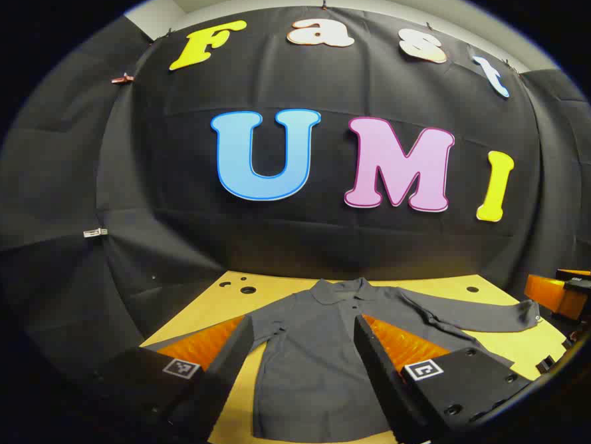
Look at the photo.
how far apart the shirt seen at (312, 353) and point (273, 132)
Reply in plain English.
The distance from the shirt seen at (312, 353) to point (273, 132) is 0.640m.
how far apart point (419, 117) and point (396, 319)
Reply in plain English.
The distance from point (419, 117) to point (396, 319) is 0.651m.
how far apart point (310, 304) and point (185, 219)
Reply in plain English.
The distance from point (310, 304) to point (185, 219) is 0.537m.
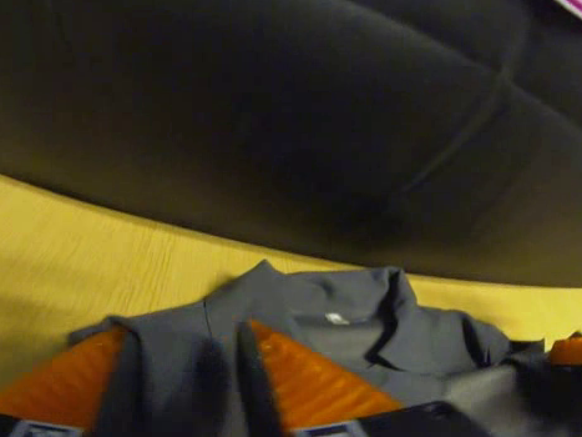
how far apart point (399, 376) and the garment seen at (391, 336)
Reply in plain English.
The distance from point (399, 376) to the garment seen at (391, 336) is 0.043m.
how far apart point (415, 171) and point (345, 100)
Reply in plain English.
The distance from point (415, 171) to point (345, 100) is 0.088m.
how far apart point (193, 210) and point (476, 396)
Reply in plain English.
The distance from point (193, 210) to point (476, 396) is 0.308m.
